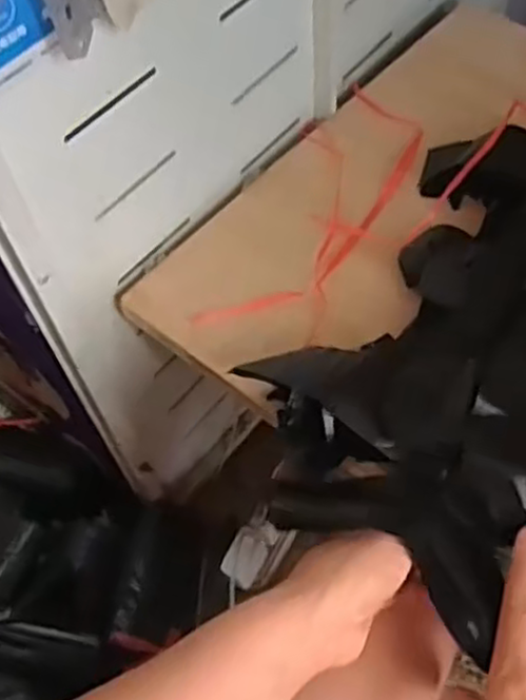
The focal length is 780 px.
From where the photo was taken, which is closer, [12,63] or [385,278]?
[12,63]

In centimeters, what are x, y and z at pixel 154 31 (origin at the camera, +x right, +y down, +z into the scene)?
(-7.3, -21.6, 52.8)

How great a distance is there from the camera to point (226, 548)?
0.880m

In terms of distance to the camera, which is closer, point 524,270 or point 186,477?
point 524,270

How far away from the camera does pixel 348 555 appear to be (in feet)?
1.302

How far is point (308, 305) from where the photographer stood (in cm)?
62.6

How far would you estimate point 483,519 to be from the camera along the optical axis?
0.465m

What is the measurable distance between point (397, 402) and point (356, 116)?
0.334 meters

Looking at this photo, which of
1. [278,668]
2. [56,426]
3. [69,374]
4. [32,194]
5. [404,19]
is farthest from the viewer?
[56,426]

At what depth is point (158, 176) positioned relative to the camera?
0.622 metres

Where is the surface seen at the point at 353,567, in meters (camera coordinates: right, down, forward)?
(0.046, 0.109, 0.391)

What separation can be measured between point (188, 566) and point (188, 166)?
445mm

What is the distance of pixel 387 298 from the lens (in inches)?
24.37

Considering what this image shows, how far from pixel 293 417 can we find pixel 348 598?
17.8 cm

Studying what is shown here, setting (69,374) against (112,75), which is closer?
(112,75)

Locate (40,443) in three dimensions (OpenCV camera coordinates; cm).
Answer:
(-27.5, 11.5, 97.2)

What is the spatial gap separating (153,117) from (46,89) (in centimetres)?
10.8

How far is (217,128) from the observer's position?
2.139 ft

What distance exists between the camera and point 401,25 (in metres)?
0.799

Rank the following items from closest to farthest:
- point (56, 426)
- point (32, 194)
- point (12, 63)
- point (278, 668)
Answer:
point (278, 668)
point (12, 63)
point (32, 194)
point (56, 426)

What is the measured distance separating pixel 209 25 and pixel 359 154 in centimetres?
18.6

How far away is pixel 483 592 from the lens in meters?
0.436

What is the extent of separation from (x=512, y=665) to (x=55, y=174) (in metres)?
0.406
